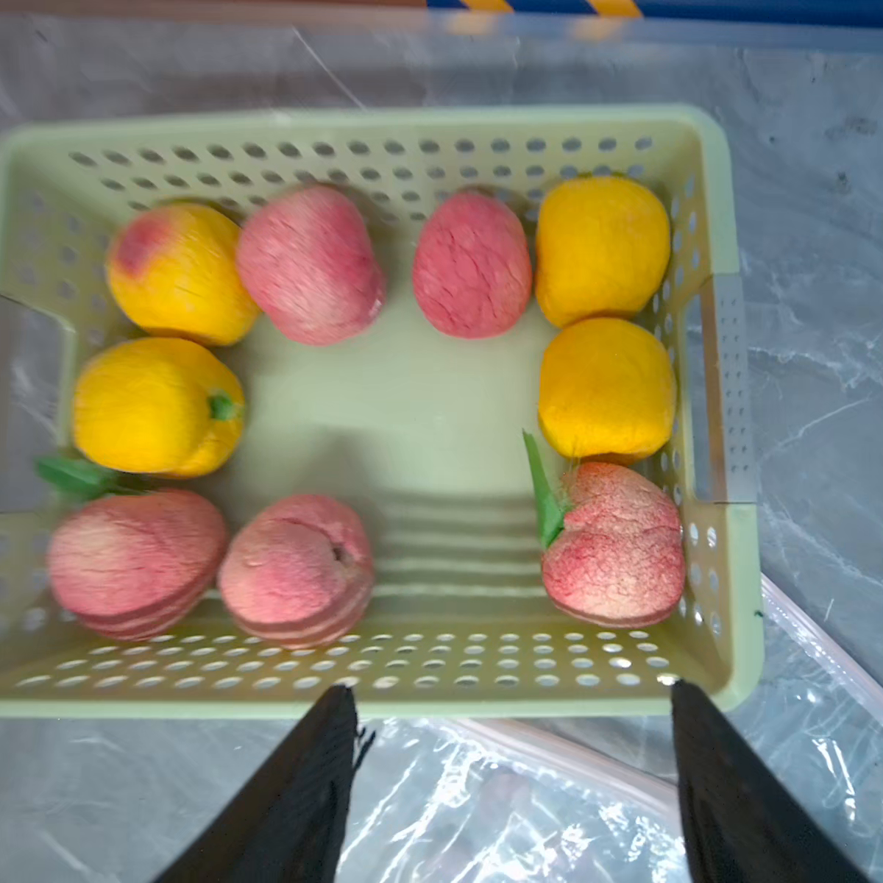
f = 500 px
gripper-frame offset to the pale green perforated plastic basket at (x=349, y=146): Left by 7.1 cm, up by 9.5 cm, forward by 17.7 cm.
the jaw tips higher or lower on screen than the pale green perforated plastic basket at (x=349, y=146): Lower.
